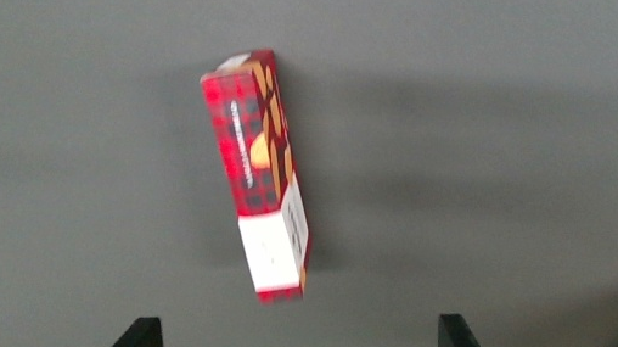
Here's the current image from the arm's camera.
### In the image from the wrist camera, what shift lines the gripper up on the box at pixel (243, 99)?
Left: 5.4 cm / up: 7.0 cm

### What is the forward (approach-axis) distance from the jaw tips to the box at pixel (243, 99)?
Around 21.5 cm

